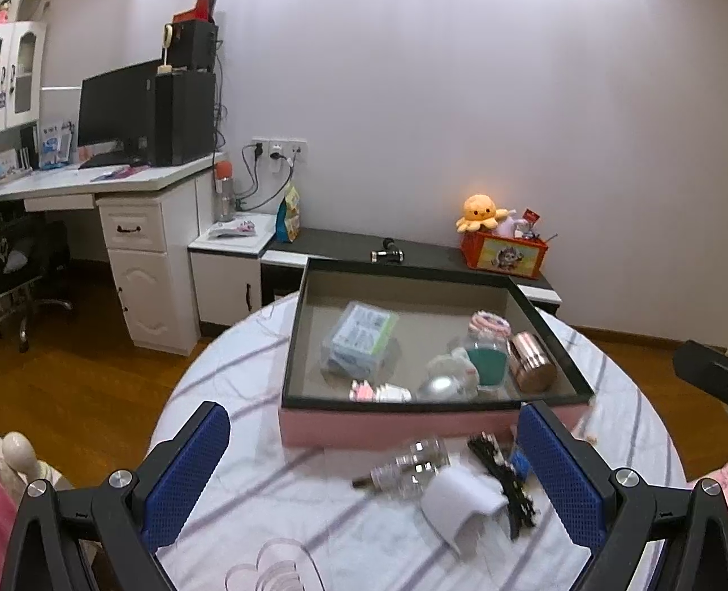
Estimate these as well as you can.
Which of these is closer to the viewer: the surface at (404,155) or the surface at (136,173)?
The surface at (136,173).
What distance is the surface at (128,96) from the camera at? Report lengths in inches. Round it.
42 inches.
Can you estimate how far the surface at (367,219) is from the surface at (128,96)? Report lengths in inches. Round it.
49 inches.
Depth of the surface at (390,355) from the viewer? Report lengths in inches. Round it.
15 inches.
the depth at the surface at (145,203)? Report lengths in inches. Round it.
37 inches.
